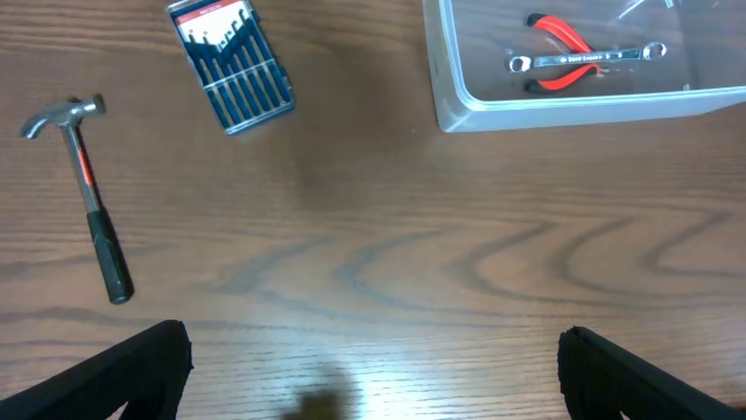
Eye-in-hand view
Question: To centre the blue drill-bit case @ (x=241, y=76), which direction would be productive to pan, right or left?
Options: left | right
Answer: left

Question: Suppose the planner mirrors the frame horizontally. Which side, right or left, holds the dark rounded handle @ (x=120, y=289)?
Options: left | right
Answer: right

